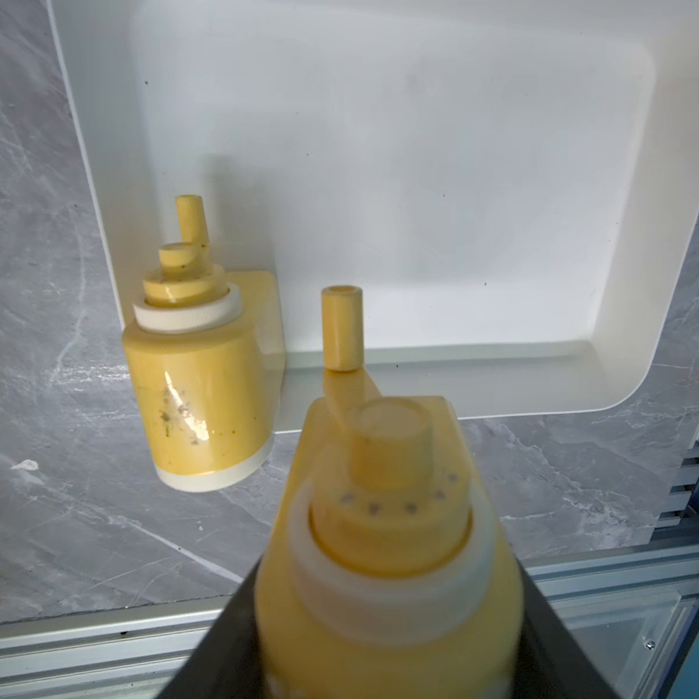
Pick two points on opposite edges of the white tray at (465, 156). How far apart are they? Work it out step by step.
Real span ≈ 27.3 cm
Edges: (98, 215), (696, 215)
Span in pixels = 696 − 98 = 598 px
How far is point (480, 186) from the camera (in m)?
0.210
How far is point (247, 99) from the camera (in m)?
0.177
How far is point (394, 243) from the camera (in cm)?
21.3
